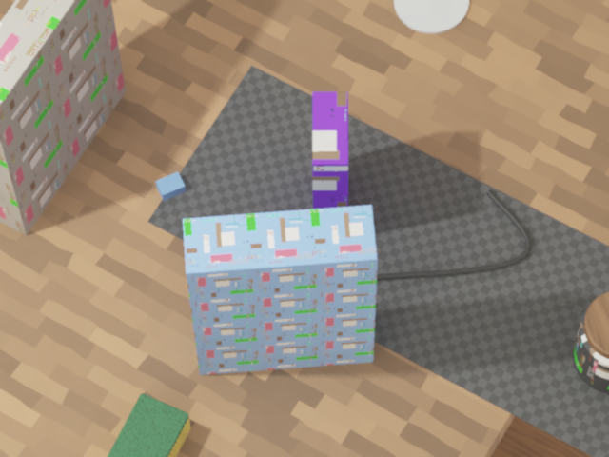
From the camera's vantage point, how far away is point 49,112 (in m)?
2.520

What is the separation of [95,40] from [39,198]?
193 mm

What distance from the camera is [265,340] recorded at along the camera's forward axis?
249.3 cm

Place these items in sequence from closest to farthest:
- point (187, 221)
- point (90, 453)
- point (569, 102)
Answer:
1. point (187, 221)
2. point (90, 453)
3. point (569, 102)

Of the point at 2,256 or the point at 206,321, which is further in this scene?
the point at 2,256

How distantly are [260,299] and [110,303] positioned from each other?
265 mm

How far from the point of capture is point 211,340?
2.482 metres

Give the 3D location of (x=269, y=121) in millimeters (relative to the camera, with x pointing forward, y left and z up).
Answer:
(2694, 39, 119)

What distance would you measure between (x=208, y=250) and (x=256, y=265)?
4.8 centimetres

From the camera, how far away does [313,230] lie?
2.343m

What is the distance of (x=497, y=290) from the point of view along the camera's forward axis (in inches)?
102.56

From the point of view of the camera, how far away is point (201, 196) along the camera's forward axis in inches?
104.55

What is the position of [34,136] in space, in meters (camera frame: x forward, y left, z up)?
(2.515, 0.280, 0.095)

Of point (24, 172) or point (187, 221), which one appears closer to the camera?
point (187, 221)

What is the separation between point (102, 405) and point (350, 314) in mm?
298

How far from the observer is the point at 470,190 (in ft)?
8.712

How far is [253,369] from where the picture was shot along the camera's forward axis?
8.415 feet

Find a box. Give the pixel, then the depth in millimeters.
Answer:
[282, 288], 2377 millimeters
